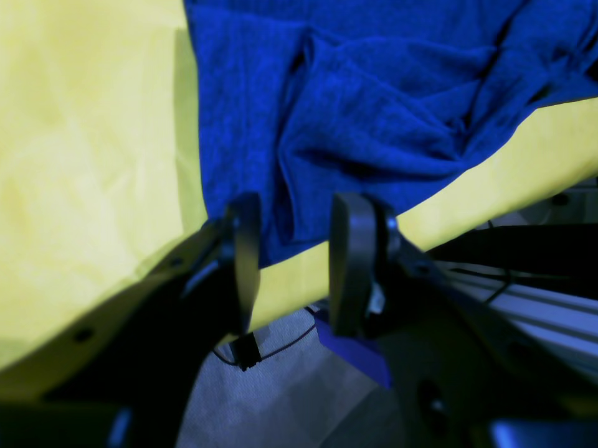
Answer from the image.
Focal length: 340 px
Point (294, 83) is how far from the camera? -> About 15.5 centimetres.
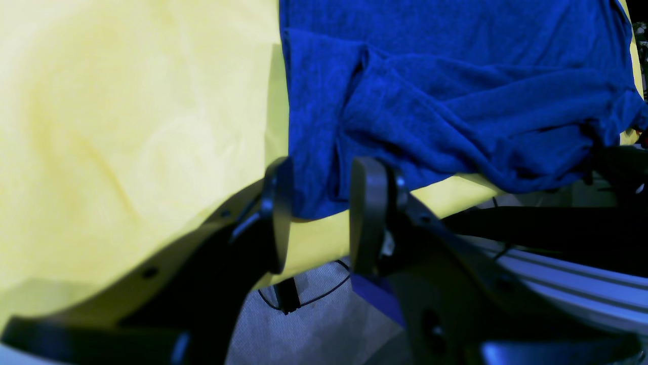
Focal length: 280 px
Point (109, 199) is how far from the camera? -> About 12.8 centimetres.
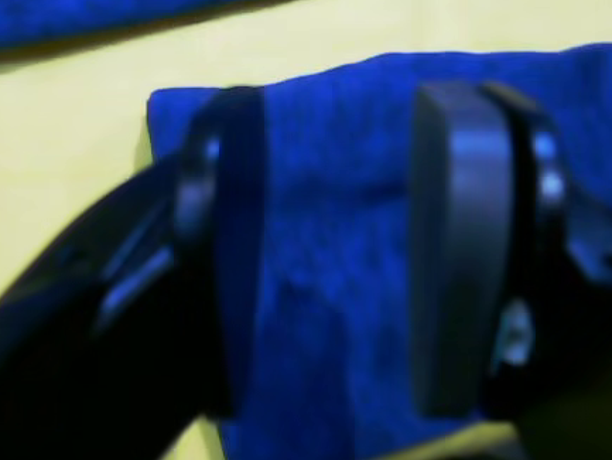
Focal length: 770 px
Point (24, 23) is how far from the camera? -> About 16.5 centimetres.
